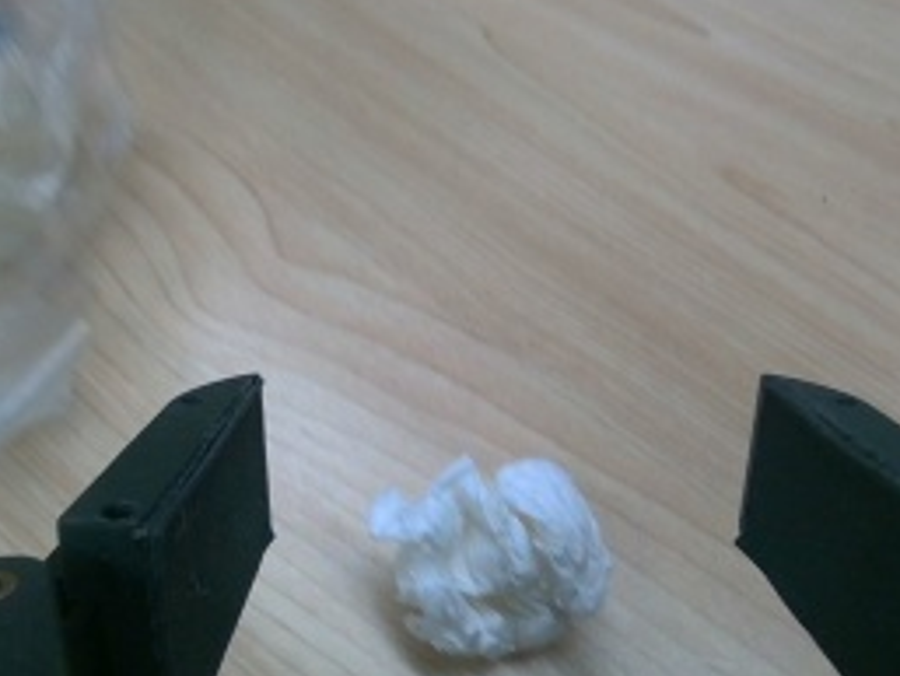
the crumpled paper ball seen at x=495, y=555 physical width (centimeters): 4
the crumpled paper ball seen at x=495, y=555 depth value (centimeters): 14
